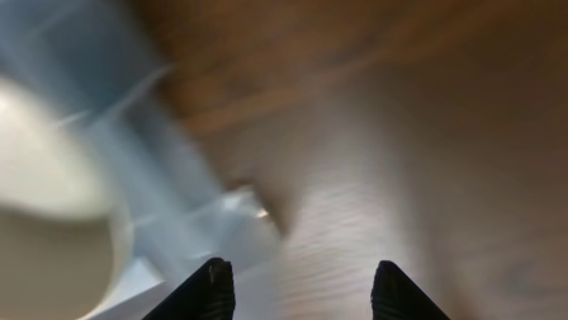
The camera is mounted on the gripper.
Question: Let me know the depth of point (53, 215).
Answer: 31.0 centimeters

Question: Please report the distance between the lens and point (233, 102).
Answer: 29.1 centimeters

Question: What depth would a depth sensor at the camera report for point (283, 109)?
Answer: 28.9 centimeters

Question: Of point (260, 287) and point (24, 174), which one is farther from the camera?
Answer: point (260, 287)

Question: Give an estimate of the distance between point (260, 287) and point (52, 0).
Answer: 26.8 centimeters

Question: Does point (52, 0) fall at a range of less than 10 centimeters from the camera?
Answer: no

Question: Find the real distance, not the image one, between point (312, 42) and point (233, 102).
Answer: 6.9 centimeters

